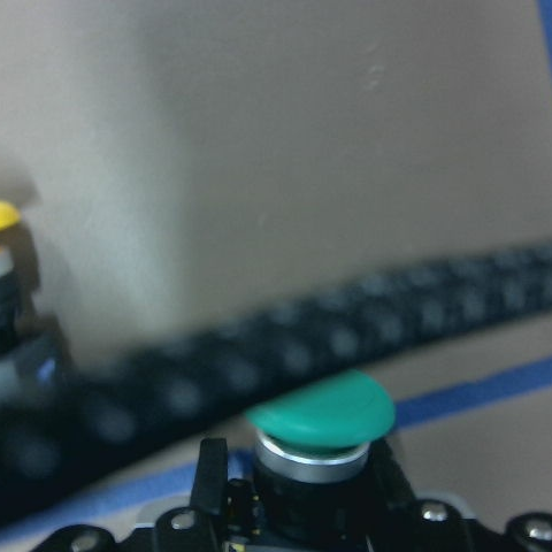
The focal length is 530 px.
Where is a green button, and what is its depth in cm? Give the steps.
Position in the image: (344, 411)
Edge pixels: (274, 437), (387, 395)
Span in pixels = √((387 - 274)² + (437 - 395)²) = 121 px
Physical span ≈ 3.0 cm
Distance from the camera = focal length × physical span / span in pixels = 530 × 3.0 / 121 = 13.1 cm
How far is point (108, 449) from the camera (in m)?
0.141
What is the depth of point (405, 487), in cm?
12.6
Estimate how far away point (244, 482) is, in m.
0.141
